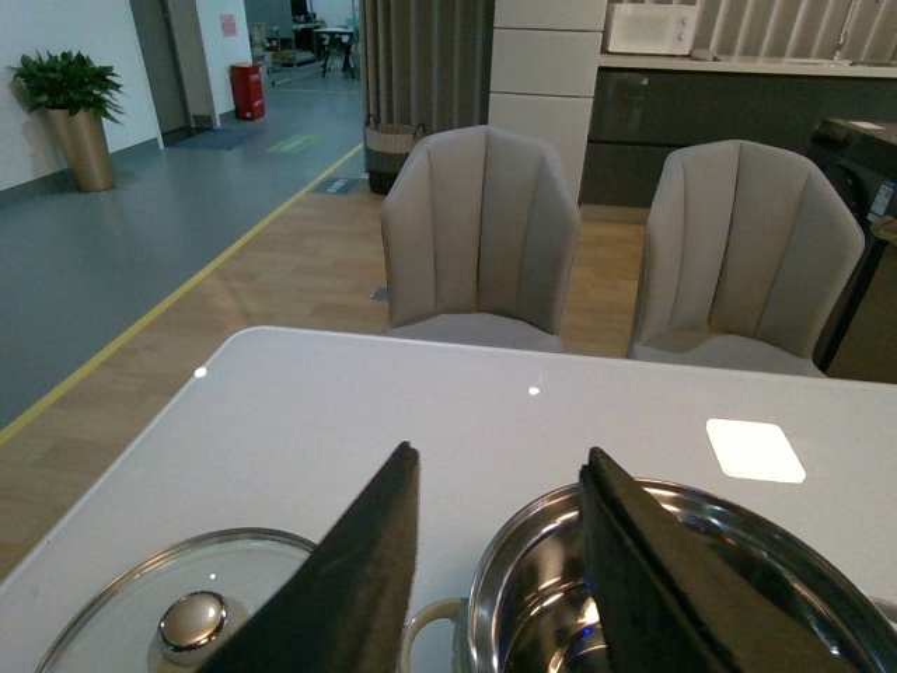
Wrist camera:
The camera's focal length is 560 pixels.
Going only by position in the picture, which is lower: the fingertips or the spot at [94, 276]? the fingertips
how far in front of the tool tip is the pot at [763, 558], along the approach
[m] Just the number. 0.160
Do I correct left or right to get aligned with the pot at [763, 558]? right
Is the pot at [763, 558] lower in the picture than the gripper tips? yes
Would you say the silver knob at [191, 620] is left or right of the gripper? left
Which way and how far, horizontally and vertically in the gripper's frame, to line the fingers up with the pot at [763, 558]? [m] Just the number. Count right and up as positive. 0.193, -0.225
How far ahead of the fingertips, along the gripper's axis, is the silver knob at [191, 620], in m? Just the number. 0.154
